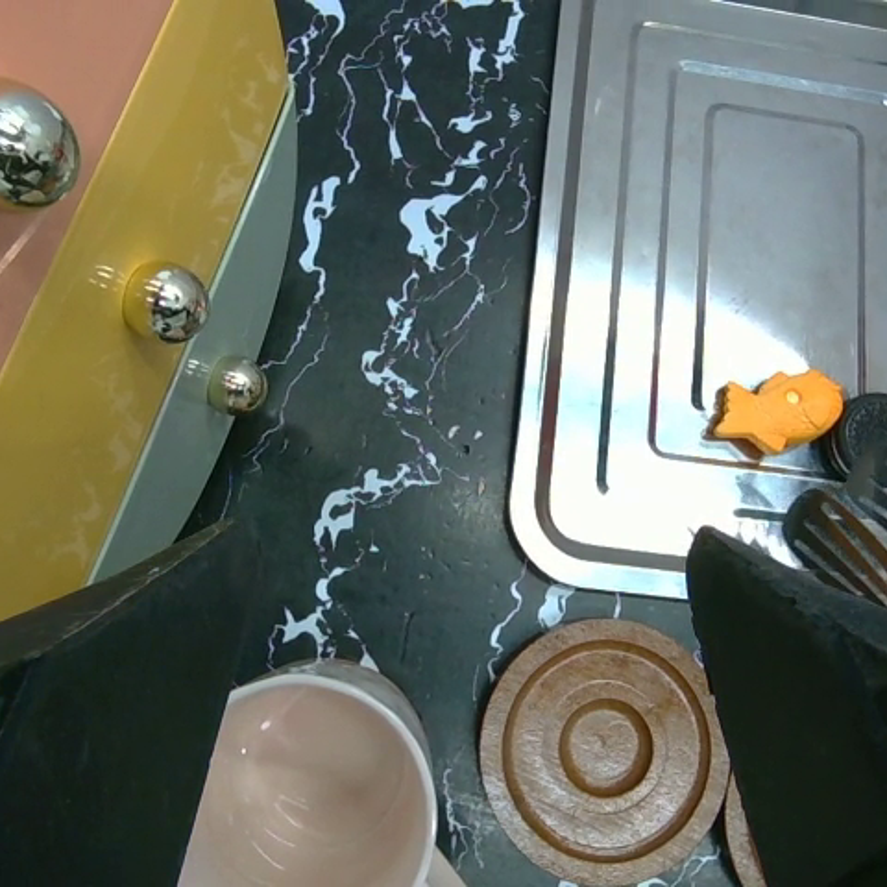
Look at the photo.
Suppose a half-photo thumbnail must exclude the orange fish sweet. Which half, left or right, should it show?
Left
If I poke the orange fish sweet on its left side, will it slide toward the centre of the photo?
No
